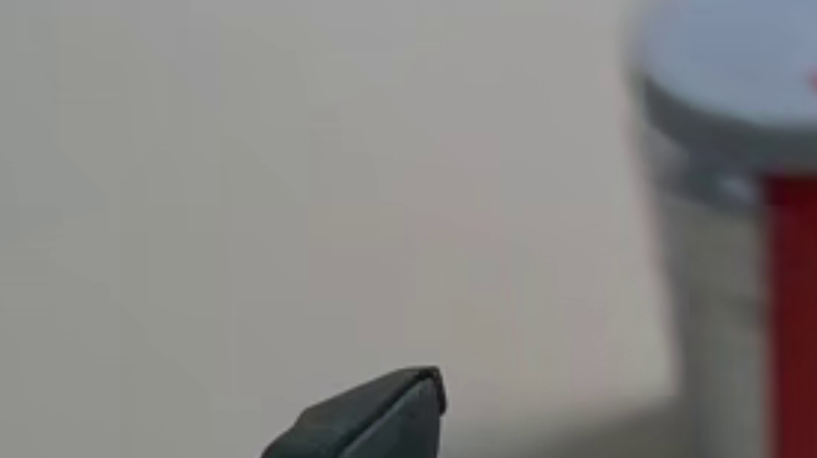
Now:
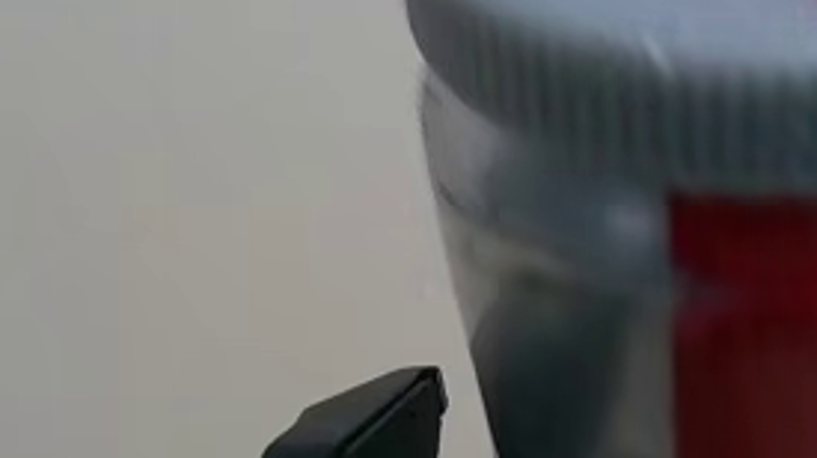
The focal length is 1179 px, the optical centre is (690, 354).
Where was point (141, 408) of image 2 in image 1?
[396, 344]
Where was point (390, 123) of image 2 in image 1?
[525, 149]
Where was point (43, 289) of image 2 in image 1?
[314, 274]
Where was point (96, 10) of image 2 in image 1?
[302, 82]
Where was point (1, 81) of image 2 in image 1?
[249, 137]
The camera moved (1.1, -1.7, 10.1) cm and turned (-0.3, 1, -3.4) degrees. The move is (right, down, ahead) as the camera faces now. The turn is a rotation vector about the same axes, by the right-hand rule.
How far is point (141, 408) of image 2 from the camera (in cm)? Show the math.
Same point in image 1: (396, 344)
Lens distortion: small
With the camera's turn undone = (396, 344) rotated by (0.3, -1, 3.4) degrees = (375, 320)
Parallax in x = 375 - 141 = 234 px
Pixels from centre = 375 - 690 = -315 px
Depth = (focal length * move right - pixels from centre * move ahead) / parallax = (1179 * 1.1 - (-315) * 10.1) / 234 = (1296.9 - (-3181.5)) / 234 = 4478.4 / 234 = 19.1 cm
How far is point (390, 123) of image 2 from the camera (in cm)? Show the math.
Same point in image 1: (525, 149)
Lens distortion: small
With the camera's turn undone = (525, 149) rotated by (0.3, -1, 3.4) degrees = (517, 132)
Parallax in x = 517 - 390 = 127 px
Pixels from centre = 517 - 690 = -173 px
Depth = (focal length * move right - pixels from centre * move ahead) / parallax = (1179 * 1.1 - (-173) * 10.1) / 127 = (1296.9 - (-1747.3)) / 127 = 3044.2 / 127 = 24.0 cm
